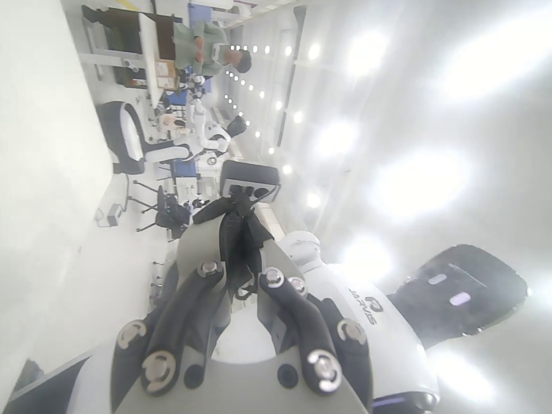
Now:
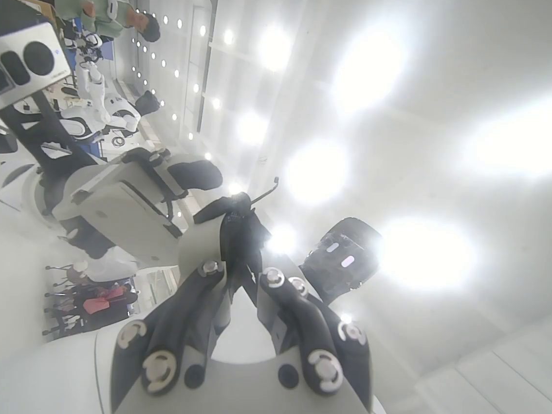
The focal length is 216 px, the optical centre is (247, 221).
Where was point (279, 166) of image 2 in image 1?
[366, 177]
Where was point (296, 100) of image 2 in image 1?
[390, 103]
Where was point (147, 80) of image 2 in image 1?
[236, 104]
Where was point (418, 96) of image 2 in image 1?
out of view
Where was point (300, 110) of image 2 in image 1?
[394, 114]
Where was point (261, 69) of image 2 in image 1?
[348, 77]
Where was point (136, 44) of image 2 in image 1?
[229, 75]
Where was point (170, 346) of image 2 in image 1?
on the gripper
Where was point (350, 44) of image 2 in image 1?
[468, 28]
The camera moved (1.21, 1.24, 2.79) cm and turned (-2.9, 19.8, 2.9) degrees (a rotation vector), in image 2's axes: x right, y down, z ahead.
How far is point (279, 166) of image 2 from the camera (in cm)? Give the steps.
Same point in image 1: (366, 177)
Lens distortion: small
Without the rotation = (366, 177) rotated by (2.9, -19.8, -2.9) degrees = (280, 167)
Disparity in x = 280 − 279 = 1 px, too small to triangulate
Depth ≈ 389.2 cm
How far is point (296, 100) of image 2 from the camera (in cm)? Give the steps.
Same point in image 1: (390, 103)
Lens distortion: small
Without the rotation = (390, 103) rotated by (2.9, -19.8, -2.9) degrees = (297, 102)
Disparity in y = 102 − 100 = 2 px, too small to triangulate
Depth ≈ 332.2 cm
